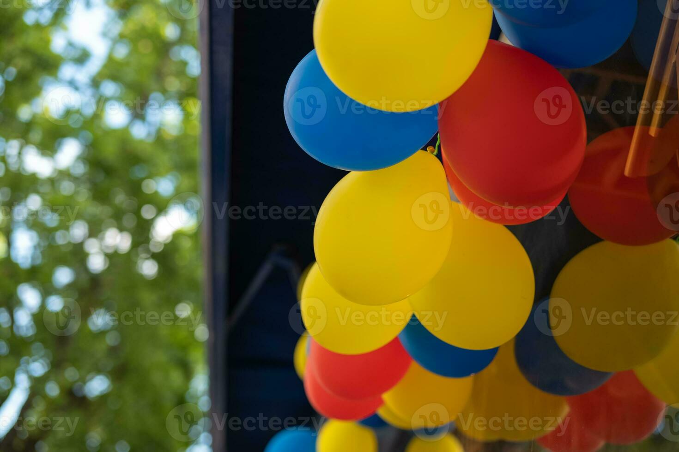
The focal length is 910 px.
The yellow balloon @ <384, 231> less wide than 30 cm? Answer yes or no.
Yes
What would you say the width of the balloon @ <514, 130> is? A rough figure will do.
25 cm
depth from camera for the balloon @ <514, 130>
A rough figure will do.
133 cm
